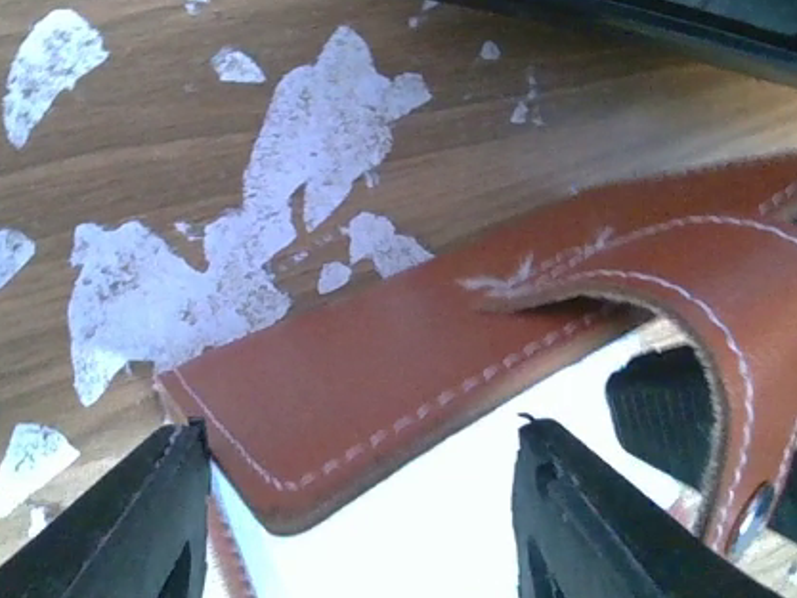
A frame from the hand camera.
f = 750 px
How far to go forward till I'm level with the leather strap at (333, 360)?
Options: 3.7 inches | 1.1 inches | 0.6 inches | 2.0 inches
1.1 inches
